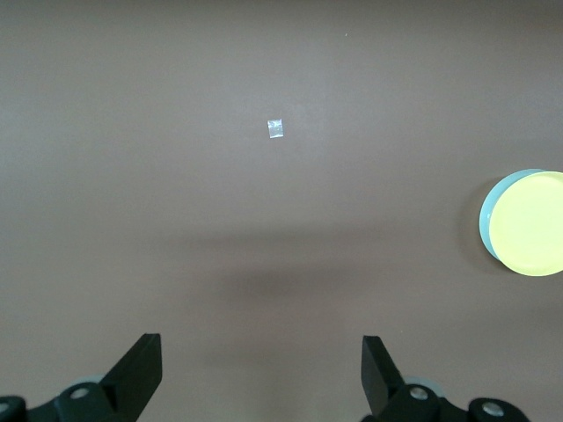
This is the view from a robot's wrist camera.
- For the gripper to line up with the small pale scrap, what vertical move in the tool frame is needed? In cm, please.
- Up 17.0cm
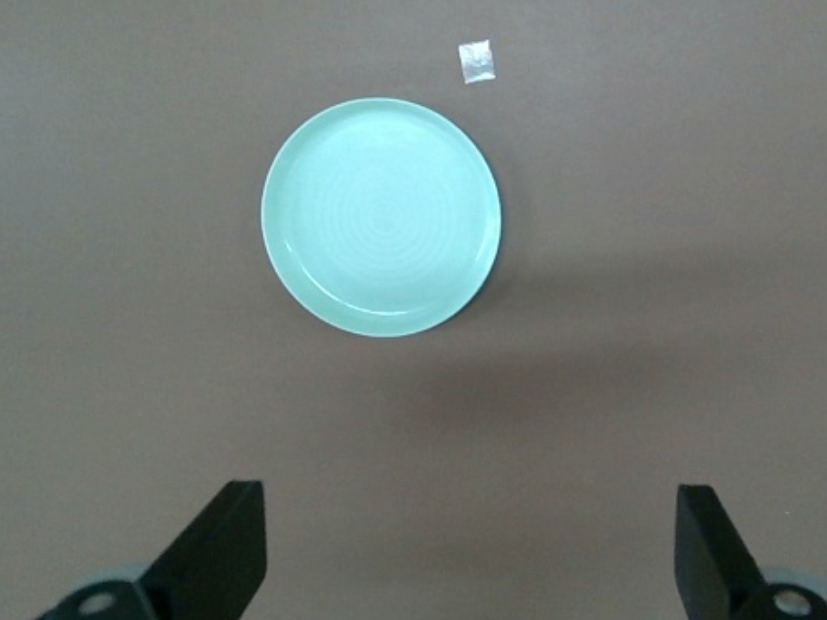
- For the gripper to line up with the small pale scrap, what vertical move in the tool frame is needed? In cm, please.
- Up 15.9cm
